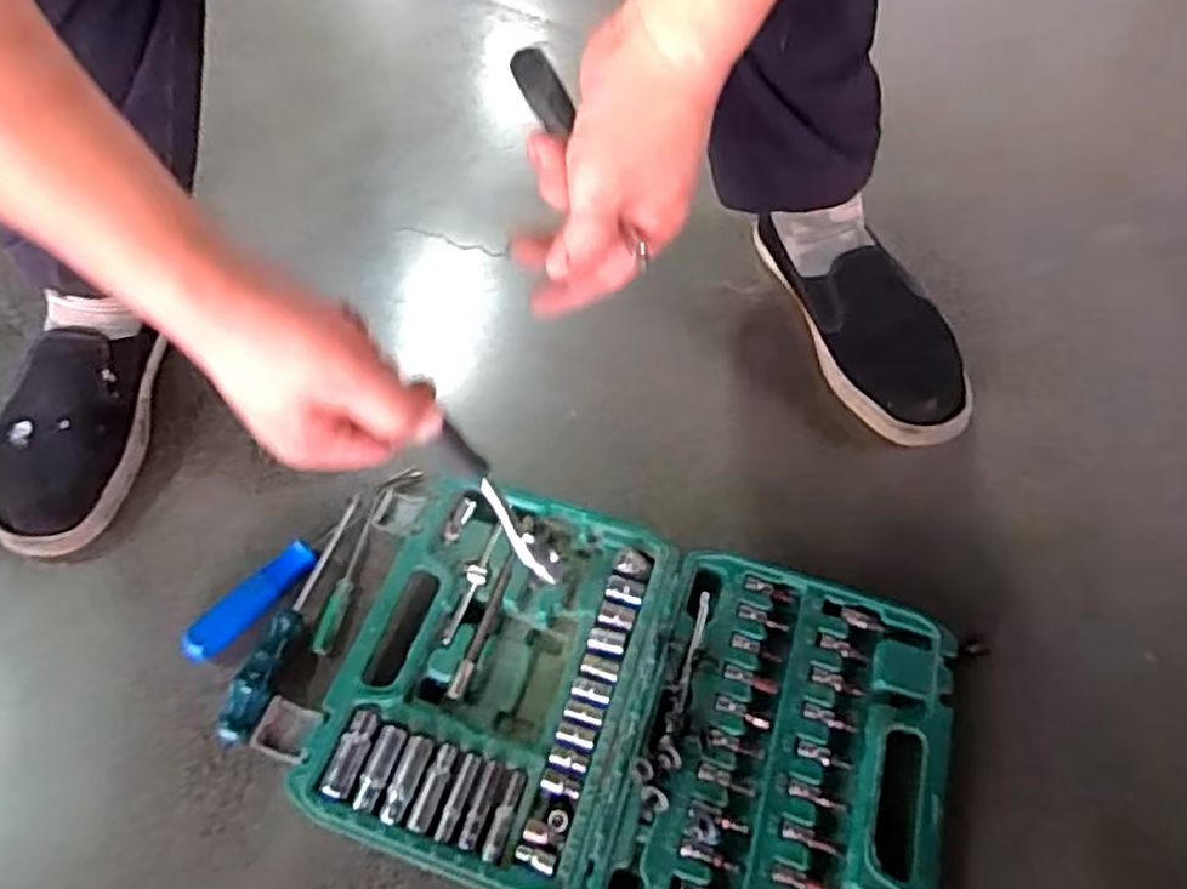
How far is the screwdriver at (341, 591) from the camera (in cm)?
61.3
